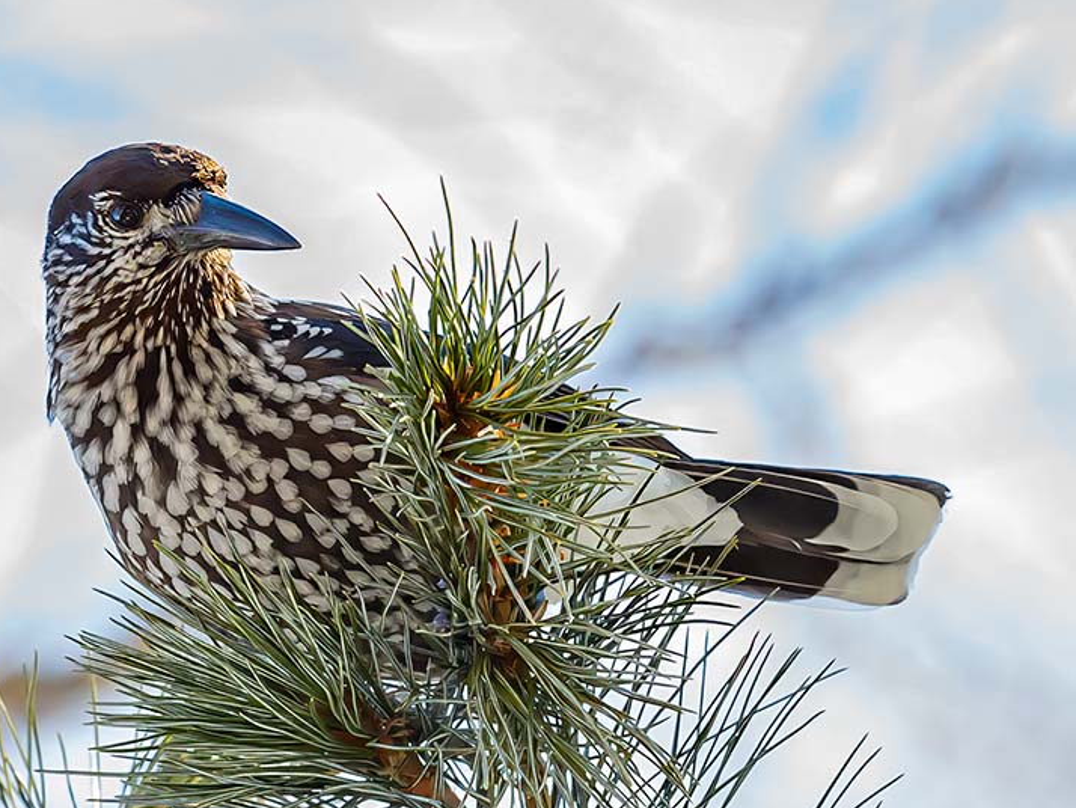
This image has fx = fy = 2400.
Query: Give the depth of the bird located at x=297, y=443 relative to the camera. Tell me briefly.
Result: Around 0.646 metres.
